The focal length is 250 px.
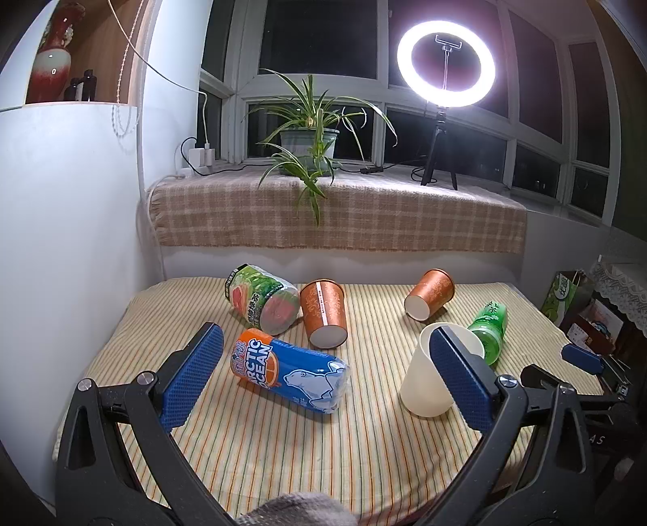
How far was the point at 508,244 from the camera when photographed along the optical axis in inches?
20.25

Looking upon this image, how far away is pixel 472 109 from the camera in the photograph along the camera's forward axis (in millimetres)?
1016

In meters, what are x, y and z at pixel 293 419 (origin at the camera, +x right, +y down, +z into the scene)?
(-0.032, 0.174, 0.224)

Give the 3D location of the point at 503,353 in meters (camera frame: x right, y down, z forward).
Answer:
(0.290, 0.156, 0.304)

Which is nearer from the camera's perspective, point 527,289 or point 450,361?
point 450,361

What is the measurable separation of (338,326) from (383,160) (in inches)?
40.46

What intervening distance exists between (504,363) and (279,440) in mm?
336

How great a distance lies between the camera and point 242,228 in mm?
475

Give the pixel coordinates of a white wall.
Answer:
(61, 242)

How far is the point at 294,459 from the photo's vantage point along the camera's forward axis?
18.0cm

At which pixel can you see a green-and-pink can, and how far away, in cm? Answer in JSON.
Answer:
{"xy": [263, 299], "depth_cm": 31.2}

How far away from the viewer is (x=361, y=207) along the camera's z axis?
0.469 meters

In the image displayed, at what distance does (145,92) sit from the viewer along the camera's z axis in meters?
0.344

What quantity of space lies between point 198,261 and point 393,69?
1.189 metres

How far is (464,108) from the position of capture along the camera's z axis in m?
1.016

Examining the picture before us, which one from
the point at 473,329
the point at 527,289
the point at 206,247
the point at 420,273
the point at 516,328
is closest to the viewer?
the point at 473,329

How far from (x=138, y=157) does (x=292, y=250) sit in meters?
0.405

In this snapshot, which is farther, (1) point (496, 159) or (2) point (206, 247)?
(1) point (496, 159)

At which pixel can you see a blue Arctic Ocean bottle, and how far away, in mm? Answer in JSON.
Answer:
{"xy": [289, 370], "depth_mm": 226}

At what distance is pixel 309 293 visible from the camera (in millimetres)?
355
